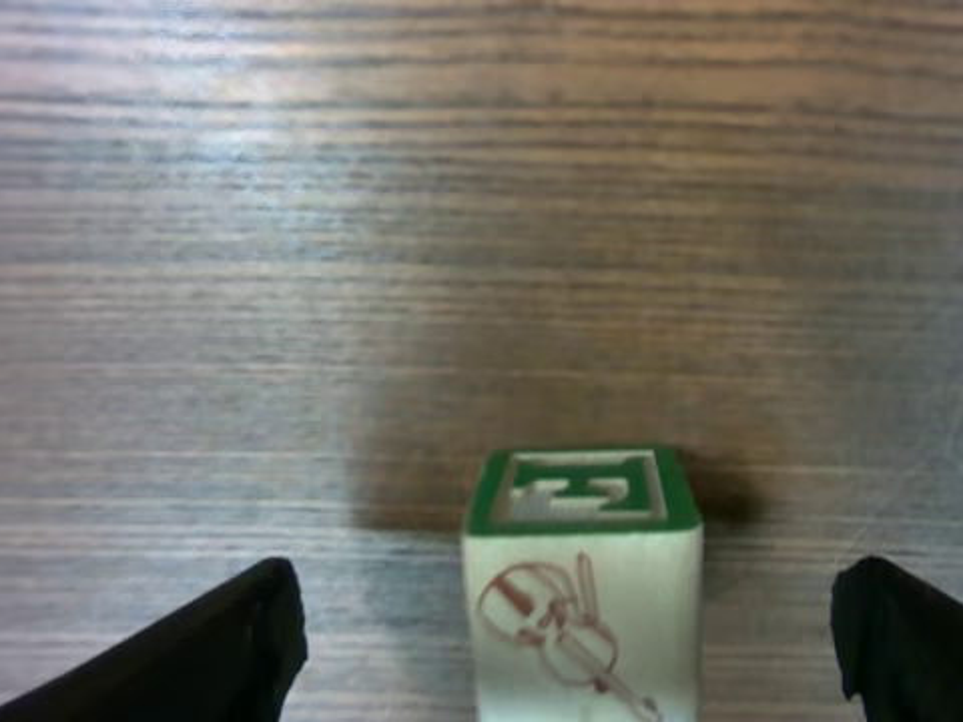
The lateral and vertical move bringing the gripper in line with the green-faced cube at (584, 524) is 0 cm to the right and 2 cm up.
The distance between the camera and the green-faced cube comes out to 8 cm.
